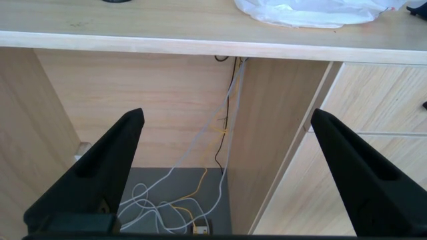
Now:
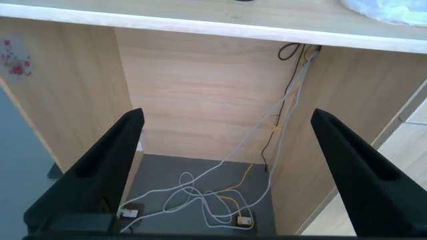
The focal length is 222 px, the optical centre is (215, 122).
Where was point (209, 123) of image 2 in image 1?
[156, 131]
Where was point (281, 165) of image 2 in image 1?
[233, 169]
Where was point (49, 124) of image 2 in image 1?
out of view
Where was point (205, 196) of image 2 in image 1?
[158, 208]
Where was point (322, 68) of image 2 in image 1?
[254, 69]
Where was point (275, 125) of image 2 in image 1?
[224, 128]
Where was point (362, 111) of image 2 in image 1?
[280, 118]
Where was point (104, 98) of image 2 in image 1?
[17, 114]
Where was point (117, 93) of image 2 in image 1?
[40, 106]
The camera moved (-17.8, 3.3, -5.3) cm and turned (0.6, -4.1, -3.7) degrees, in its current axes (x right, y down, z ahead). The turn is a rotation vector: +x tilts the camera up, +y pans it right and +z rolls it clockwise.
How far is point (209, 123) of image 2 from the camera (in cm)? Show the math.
In image 1: (156, 131)
Lens distortion: small
Corrected for the turn = (156, 131) rotated by (-0.6, 4.1, 3.7) degrees = (172, 130)
Parallax in x = 172 - 209 = -37 px
Pixels from centre = 172 - 215 = -43 px
Depth = (focal length * move right - pixels from centre * move ahead) / parallax = (222 * (-17.8) - (-43) * (-5.3)) / (-37) = (-3951.6 - 227.9) / (-37) = -4179.5 / (-37) = 113.0 cm
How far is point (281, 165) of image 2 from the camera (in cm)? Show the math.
In image 1: (233, 169)
Lens distortion: small
Corrected for the turn = (233, 169) rotated by (-0.6, 4.1, 3.7) degrees = (246, 173)
Parallax in x = 246 - 281 = -35 px
Pixels from centre = 246 - 215 = 31 px
Depth = (focal length * move right - pixels from centre * move ahead) / parallax = (222 * (-17.8) - 31 * (-5.3)) / (-35) = (-3951.6 - (-164.3)) / (-35) = -3787.3 / (-35) = 108.2 cm
